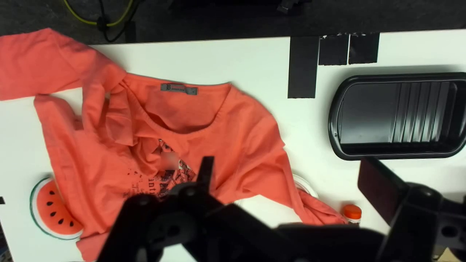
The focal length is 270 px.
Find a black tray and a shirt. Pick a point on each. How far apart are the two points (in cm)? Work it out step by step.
Black tray: pixel (336, 120), depth ≈ 46.8 cm
Shirt: pixel (236, 116), depth ≈ 48.9 cm
Offset across the image ≈ 17.4 cm
Depth offset = 48.9 - 46.8 = 2.1 cm
Distance = sqrt(offset across the image^2 + depth offset^2) = sqrt(17.4^2 + 2.1^2) = 17.5 cm
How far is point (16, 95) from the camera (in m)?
0.48
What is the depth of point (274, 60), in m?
0.46
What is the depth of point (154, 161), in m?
0.49
